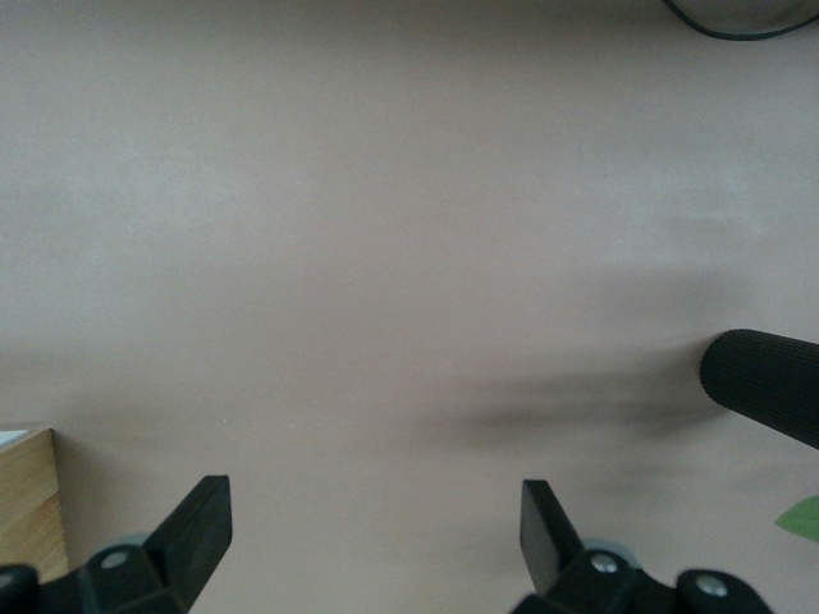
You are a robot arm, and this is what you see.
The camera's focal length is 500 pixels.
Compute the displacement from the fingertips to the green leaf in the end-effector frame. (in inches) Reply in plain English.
The displacement from the fingertips to the green leaf in the end-effector frame is 13.1 inches to the right, 5.6 inches down and 8.8 inches forward.

